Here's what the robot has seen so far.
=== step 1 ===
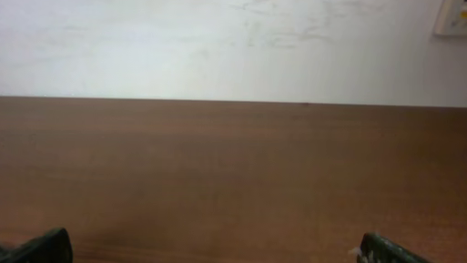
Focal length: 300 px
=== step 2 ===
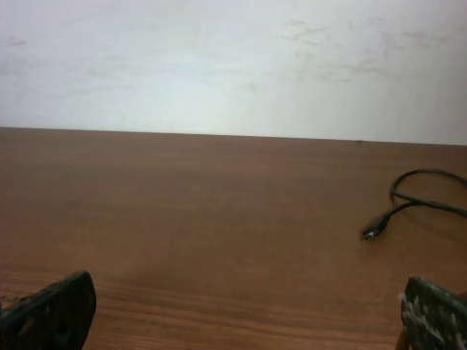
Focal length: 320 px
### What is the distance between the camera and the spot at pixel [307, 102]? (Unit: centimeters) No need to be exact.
around 59 centimeters

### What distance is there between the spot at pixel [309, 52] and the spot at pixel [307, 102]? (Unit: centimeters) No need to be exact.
around 9 centimeters

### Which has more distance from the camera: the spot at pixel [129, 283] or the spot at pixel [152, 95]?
the spot at pixel [152, 95]

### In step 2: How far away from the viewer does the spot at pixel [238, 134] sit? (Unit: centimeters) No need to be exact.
around 64 centimeters

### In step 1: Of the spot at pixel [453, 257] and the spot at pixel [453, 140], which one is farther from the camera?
the spot at pixel [453, 140]

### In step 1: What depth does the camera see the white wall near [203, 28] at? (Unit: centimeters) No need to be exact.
around 57 centimeters

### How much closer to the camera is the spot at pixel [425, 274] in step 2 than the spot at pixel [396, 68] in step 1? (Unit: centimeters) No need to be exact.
28 centimeters

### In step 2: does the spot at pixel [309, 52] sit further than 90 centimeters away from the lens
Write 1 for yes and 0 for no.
0

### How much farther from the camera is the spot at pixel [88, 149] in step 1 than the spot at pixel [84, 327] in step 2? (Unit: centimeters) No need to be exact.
37 centimeters

